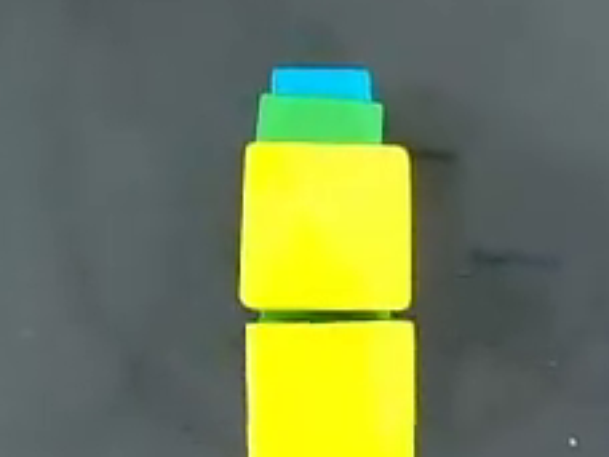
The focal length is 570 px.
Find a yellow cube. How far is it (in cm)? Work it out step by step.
Pixel: (332, 388)
Edge pixels: (249, 406), (415, 406)
Size in pixels = 415 - 249 = 166 px
Real size ≈ 2.7 cm
Distance from the camera = focal length * real size / size in pixels = 570 * 2.7 / 166 = 9.3 cm
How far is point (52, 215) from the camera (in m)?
0.18
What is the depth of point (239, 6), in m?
0.19
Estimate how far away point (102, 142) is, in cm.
18.7
